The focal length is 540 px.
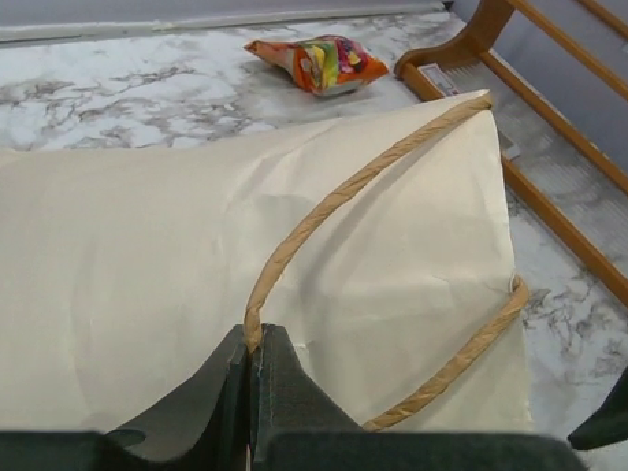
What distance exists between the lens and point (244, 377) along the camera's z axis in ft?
0.348

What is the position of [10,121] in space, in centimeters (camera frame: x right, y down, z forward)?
(-29.7, -11.2, 51.2)

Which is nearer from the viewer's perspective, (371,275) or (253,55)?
(371,275)

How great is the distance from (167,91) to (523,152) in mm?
465

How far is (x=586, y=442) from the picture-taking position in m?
0.278

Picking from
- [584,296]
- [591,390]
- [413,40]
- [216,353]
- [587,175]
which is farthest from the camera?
[413,40]

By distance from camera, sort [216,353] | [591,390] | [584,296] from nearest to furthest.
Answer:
[216,353] → [591,390] → [584,296]

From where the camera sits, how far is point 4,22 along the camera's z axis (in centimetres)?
59.8

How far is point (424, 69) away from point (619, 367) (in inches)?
17.44

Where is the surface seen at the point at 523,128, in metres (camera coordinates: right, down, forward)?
(0.291, -0.149, 0.776)

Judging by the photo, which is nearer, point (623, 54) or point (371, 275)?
point (371, 275)

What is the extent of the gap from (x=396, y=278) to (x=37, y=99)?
1.668ft

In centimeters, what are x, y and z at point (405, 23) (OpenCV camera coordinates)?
(14.4, -33.5, 88.3)

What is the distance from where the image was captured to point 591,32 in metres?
0.694

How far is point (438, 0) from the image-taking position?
0.978m

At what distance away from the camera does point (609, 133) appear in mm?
764

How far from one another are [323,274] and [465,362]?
50mm

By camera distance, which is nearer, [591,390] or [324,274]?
[324,274]

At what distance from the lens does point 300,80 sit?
652mm

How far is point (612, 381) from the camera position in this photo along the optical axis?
20.95 inches

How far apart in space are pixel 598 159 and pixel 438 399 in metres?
0.698

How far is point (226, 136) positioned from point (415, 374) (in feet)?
1.555

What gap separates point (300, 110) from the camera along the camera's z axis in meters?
0.656
